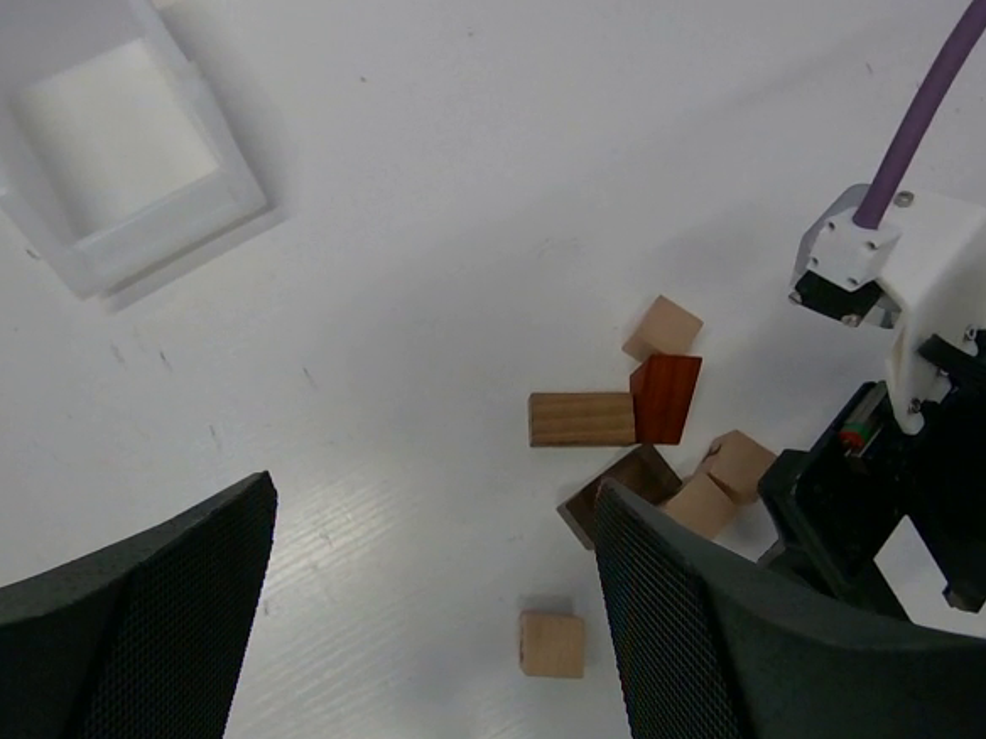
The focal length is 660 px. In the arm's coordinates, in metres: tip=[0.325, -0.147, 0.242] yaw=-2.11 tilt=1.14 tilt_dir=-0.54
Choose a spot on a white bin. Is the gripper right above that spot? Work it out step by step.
White bin: at (100, 142)
Where the gripper would land: (440, 547)
Gap right in the picture ≈ -0.226 m
Gap up in the picture ≈ 0.251 m
Picture right, in the arm's axes = (cos(yaw), sin(yaw)) = (cos(-2.11), sin(-2.11)) = (-0.513, -0.858)
Picture up, in the arm's axes = (-sin(yaw), cos(yaw)) = (0.858, -0.513)
Move = gap right × picture right + gap up × picture up = -0.226 × (-0.513, -0.858) + 0.251 × (0.858, -0.513) = (0.331, 0.065) m
Goal = tip + move = (0.325, -0.147) + (0.331, 0.065) = (0.656, -0.082) m
Length of the move = √(0.331² + 0.065²) = 0.337 m
Lined up (within 0.02 m)? 0.337 ≥ 0.02, so no
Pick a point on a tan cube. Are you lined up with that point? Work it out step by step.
Tan cube: at (551, 640)
Where the gripper would land: (440, 547)
Gap right in the picture ≈ 0.057 m
Gap up in the picture ≈ -0.047 m
Picture right, in the arm's axes = (cos(yaw), sin(yaw)) = (cos(-2.11), sin(-2.11)) = (-0.513, -0.858)
Picture up, in the arm's axes = (-sin(yaw), cos(yaw)) = (0.858, -0.513)
Move = gap right × picture right + gap up × picture up = 0.057 × (-0.513, -0.858) + (-0.047) × (0.858, -0.513) = (-0.070, -0.025) m
Goal = tip + move = (0.325, -0.147) + (-0.070, -0.025) = (0.255, -0.172) m
Length of the move = √((-0.070)² + (-0.025)²) = 0.074 m
Lined up (within 0.02 m)? 0.074 ≥ 0.02, so no
